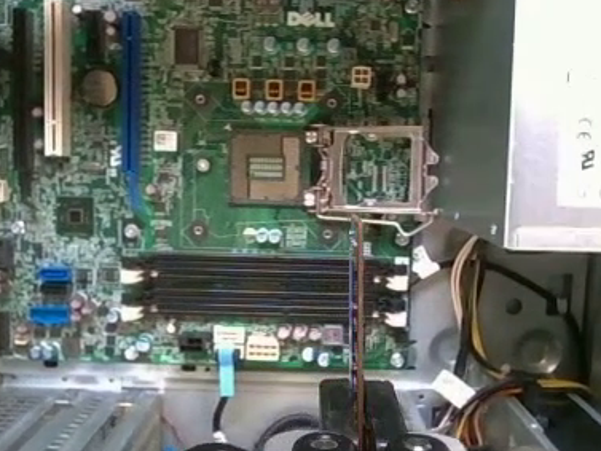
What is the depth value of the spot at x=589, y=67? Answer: I'd estimate 21.5 centimetres.
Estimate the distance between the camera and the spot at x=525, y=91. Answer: It's roughly 21.6 centimetres from the lens.
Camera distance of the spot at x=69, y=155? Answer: The spot at x=69, y=155 sits about 35.9 centimetres away.
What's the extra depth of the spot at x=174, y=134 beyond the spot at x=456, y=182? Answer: About 6.5 centimetres further away.
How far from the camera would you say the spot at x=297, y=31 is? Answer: The camera is 35.4 centimetres from the spot at x=297, y=31.
